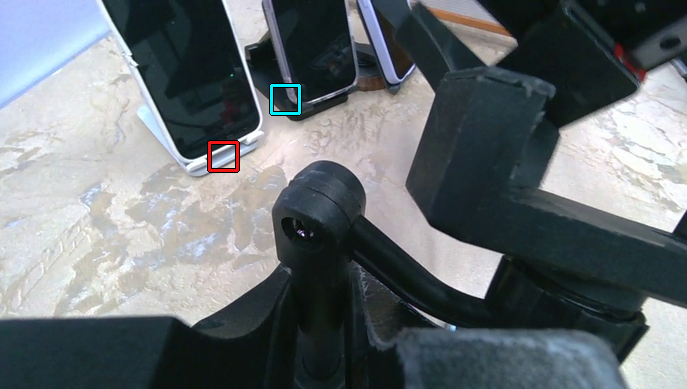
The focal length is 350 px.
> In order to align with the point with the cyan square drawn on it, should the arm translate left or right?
Left.
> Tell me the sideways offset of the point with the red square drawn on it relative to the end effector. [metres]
Left: 0.093 m.
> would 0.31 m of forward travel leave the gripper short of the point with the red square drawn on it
No.
